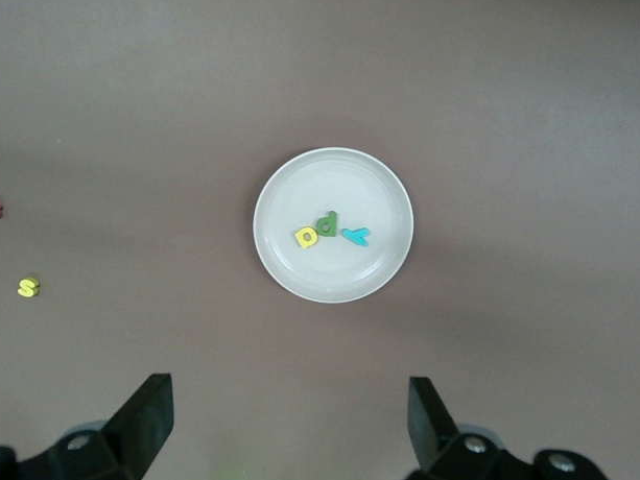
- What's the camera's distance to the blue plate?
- No blue plate visible
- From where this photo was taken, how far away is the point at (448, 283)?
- 54.9 centimetres
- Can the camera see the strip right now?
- No
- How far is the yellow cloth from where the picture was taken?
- Not in frame
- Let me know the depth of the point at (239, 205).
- 51.6 centimetres
